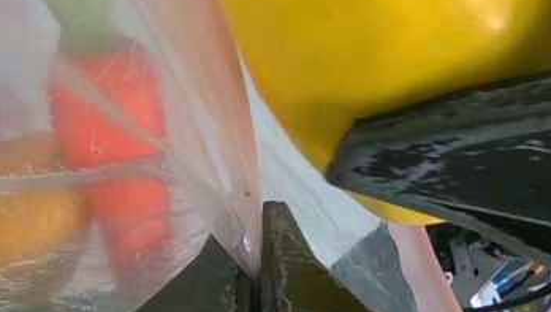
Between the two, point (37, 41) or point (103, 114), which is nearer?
point (103, 114)

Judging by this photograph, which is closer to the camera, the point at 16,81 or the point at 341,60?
the point at 341,60

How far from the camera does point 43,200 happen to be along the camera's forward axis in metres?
0.30

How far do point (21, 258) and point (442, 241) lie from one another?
33.0cm

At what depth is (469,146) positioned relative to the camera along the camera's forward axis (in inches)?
3.94

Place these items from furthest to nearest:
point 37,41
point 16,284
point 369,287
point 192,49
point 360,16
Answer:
point 369,287 > point 37,41 > point 16,284 > point 192,49 > point 360,16

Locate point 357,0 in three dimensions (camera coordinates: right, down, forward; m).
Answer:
(0.011, -0.021, 0.090)

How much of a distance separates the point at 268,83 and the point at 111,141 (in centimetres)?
20.4

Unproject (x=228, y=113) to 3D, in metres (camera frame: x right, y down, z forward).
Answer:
(-0.008, -0.008, 0.118)

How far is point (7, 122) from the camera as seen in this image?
312 mm

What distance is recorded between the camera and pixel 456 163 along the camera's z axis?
0.340 ft

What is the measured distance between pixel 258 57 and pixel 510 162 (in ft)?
0.14

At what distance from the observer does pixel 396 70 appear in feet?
0.32

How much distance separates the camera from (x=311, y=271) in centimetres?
10.1

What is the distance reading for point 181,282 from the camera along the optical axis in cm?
9.6

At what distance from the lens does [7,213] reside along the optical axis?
29.7cm

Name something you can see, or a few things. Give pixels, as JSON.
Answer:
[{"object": "green stem", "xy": [86, 13]}]
